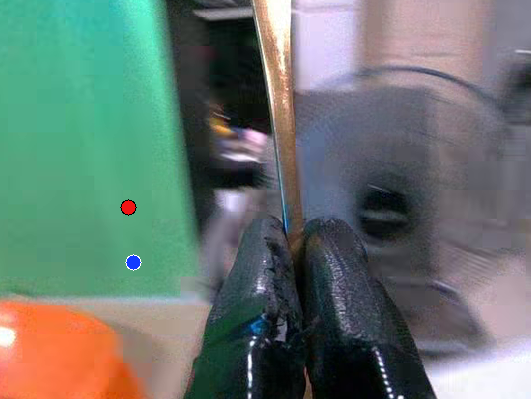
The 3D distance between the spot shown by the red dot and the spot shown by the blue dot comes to seven centimetres.
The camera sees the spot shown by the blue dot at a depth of forty-three centimetres.
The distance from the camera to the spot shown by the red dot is forty centimetres.
